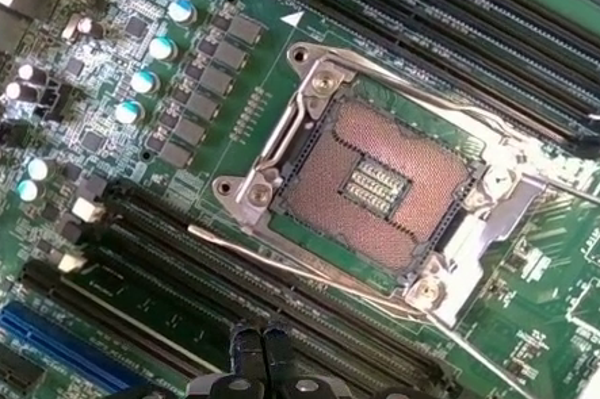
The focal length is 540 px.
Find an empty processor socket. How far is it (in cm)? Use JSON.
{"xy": [373, 181], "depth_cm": 19.4}
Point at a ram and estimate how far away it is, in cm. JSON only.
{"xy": [160, 299], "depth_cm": 20.1}
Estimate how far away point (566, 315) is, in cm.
19.1
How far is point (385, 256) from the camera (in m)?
0.195
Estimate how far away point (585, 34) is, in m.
0.177
